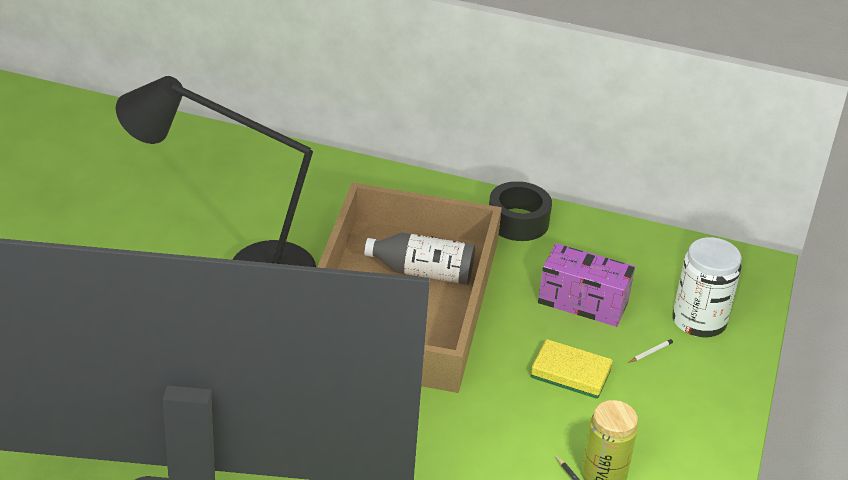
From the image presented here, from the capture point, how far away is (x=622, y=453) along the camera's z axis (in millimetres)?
2027

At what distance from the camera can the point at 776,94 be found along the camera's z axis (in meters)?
2.472

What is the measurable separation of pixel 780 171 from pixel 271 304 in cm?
119.3

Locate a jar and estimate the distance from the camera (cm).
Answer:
(610, 441), 201.1 cm

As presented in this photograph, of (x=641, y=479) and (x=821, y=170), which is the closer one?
(x=641, y=479)

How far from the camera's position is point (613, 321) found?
2345mm

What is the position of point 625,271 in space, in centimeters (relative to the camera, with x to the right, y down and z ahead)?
(32.3, 5.1, 233.7)

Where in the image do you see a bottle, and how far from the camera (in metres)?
(424,256), 2.369 metres

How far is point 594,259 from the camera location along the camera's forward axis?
2.356 m

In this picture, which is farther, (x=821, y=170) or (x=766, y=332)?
(x=821, y=170)

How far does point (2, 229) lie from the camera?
2452 millimetres

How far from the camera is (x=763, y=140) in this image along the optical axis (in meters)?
2.532

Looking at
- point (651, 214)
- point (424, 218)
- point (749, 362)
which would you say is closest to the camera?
point (749, 362)

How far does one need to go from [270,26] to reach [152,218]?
1.489ft

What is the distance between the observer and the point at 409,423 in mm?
1806

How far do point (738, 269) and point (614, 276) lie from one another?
194mm

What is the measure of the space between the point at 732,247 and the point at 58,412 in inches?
42.24

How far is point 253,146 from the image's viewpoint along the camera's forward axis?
105.62 inches

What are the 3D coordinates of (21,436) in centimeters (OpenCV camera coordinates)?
(-51.8, 25.3, 187.2)
